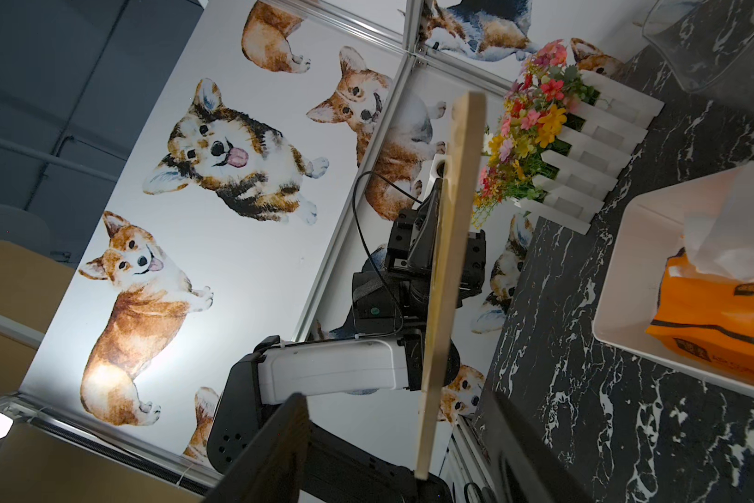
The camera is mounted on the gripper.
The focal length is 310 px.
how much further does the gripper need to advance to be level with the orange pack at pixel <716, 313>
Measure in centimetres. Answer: 9.7cm
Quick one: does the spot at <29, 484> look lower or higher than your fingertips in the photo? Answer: lower
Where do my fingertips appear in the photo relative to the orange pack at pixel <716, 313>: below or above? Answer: below
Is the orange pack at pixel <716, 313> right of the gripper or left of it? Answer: right
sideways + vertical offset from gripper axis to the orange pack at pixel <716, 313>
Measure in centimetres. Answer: right 20.7cm, then down 4.7cm
